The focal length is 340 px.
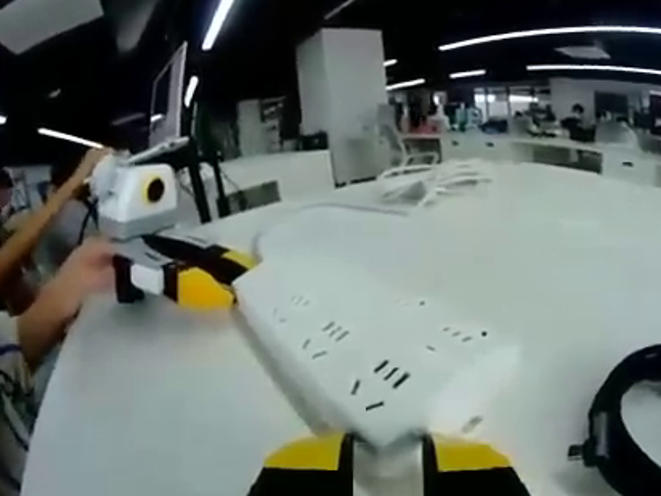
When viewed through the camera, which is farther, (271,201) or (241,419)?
(271,201)

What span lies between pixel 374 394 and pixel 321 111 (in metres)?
4.891

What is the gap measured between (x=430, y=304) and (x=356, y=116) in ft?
15.691

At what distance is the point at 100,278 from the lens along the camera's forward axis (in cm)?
27.0

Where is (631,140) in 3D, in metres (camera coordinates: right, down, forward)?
(2.802, -1.193, 2.196)

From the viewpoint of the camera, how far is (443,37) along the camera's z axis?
14.947ft

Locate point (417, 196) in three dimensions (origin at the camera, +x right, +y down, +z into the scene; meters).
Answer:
(0.136, -0.084, 0.522)

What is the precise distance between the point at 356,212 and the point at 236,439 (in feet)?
1.364

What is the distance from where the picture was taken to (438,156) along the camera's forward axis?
3.037m

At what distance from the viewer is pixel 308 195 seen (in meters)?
0.733

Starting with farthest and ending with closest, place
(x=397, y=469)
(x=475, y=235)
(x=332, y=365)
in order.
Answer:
1. (x=475, y=235)
2. (x=332, y=365)
3. (x=397, y=469)

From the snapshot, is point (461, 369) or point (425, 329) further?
point (425, 329)

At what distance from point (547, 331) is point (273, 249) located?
316 millimetres

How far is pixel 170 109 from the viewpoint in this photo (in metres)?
0.750

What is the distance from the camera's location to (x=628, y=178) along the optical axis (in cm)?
149.4

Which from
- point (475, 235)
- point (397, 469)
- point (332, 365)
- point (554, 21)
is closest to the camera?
point (397, 469)

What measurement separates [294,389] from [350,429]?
0.197 ft

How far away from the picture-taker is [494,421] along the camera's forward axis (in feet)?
0.411

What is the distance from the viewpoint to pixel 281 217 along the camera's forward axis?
1.898ft

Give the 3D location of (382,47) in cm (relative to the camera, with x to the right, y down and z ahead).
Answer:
(64.7, -307.6, 447.1)

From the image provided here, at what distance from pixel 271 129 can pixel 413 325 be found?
558.3 centimetres

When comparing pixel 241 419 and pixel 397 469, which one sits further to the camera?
pixel 241 419

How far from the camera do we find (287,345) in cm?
17.4
